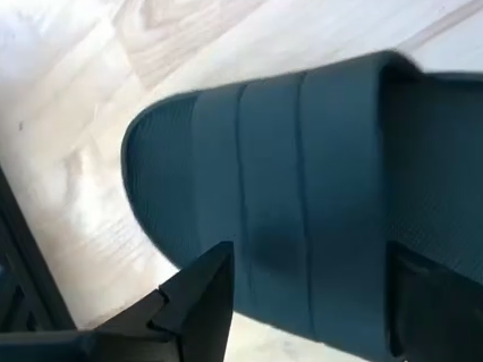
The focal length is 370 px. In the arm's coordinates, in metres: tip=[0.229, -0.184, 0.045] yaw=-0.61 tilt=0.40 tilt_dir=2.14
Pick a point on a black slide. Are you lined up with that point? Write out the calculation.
Black slide: pixel (329, 161)
Where the gripper would land: (309, 250)
Error right in the picture ≈ 0.006 m
Error up in the picture ≈ 0.028 m
Picture right, in the arm's axes = (cos(yaw), sin(yaw)) = (cos(-0.61), sin(-0.61)) = (0.820, -0.573)
Picture up, in the arm's axes = (-sin(yaw), cos(yaw)) = (0.573, 0.820)
Move = error right × picture right + error up × picture up = 0.006 × (0.820, -0.573) + 0.028 × (0.573, 0.820) = (0.021, 0.020) m
Target = tip + move = (0.229, -0.184) + (0.021, 0.020) = (0.250, -0.164) m
Distance to move = √(0.021² + 0.020²) = 0.029 m
Lined up (within 0.02 m)? 0.029 ≥ 0.02, so no
